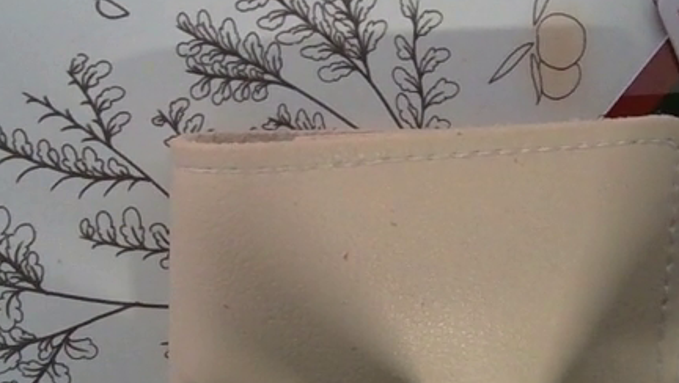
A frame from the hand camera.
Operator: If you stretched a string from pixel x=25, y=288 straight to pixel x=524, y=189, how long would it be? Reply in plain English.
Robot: Approximately 6.7 cm.
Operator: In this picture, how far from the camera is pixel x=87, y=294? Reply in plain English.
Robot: Close to 9.1 cm.
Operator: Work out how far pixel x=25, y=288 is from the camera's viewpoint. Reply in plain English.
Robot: Somewhere near 8.8 cm.
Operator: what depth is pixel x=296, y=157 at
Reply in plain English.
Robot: The camera is 8.1 cm from pixel x=296, y=157.
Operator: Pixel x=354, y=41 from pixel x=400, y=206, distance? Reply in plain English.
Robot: Roughly 2.7 cm.
